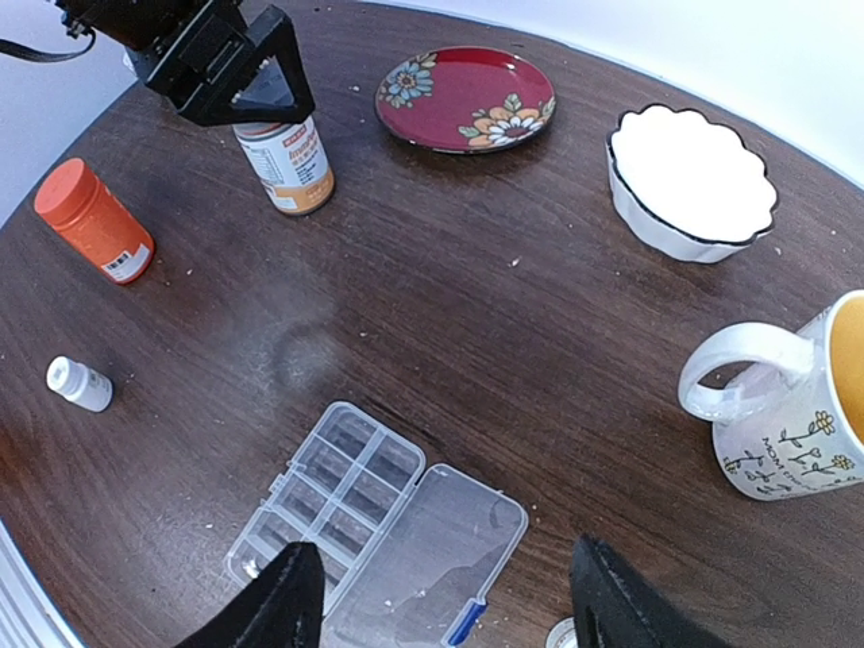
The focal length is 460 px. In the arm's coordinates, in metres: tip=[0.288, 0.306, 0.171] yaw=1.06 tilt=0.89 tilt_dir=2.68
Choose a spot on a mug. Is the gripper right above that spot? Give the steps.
Mug: pixel (787, 417)
Spot straight below the gripper: (465, 550)
Gap right in the image ~ 0.155 m
Gap up in the image ~ 0.041 m
Image right, in the arm's axes = (cos(yaw), sin(yaw)) = (cos(1.06), sin(1.06)) = (0.489, 0.872)
Image up, in the arm's axes = (-sin(yaw), cos(yaw)) = (-0.872, 0.489)
Move = gap right * image right + gap up * image up = 0.155 * (0.489, 0.872) + 0.041 * (-0.872, 0.489) = (0.040, 0.155) m
Target = tip + move = (0.288, 0.306) + (0.040, 0.155) = (0.328, 0.461) m
Length of the move = sqrt(0.040**2 + 0.155**2) = 0.160 m
Lined up (within 0.02 m)? 0.160 >= 0.02, so no
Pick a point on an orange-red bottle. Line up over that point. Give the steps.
Orange-red bottle: pixel (76, 203)
Spot straight below the gripper: (465, 550)
Gap right in the image ~ -0.259 m
Gap up in the image ~ 0.195 m
Image right, in the arm's axes = (cos(yaw), sin(yaw)) = (cos(1.06), sin(1.06)) = (0.489, 0.872)
Image up, in the arm's axes = (-sin(yaw), cos(yaw)) = (-0.872, 0.489)
Move = gap right * image right + gap up * image up = -0.259 * (0.489, 0.872) + 0.195 * (-0.872, 0.489) = (-0.297, -0.130) m
Target = tip + move = (0.288, 0.306) + (-0.297, -0.130) = (-0.009, 0.176) m
Length of the move = sqrt((-0.297)**2 + (-0.130)**2) = 0.324 m
Already lined up (within 0.02 m)? 0.324 >= 0.02, so no
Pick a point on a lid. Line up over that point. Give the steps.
Lid: pixel (415, 552)
Spot straight below the gripper: (465, 550)
Gap right in the image ~ -0.028 m
Gap up in the image ~ -0.001 m
Image right, in the arm's axes = (cos(yaw), sin(yaw)) = (cos(1.06), sin(1.06)) = (0.489, 0.872)
Image up, in the arm's axes = (-sin(yaw), cos(yaw)) = (-0.872, 0.489)
Move = gap right * image right + gap up * image up = -0.028 * (0.489, 0.872) + (-0.001) * (-0.872, 0.489) = (-0.013, -0.025) m
Target = tip + move = (0.288, 0.306) + (-0.013, -0.025) = (0.275, 0.281) m
Length of the move = sqrt((-0.013)**2 + (-0.025)**2) = 0.028 m
Already lined up (within 0.02 m)? 0.028 >= 0.02, so no
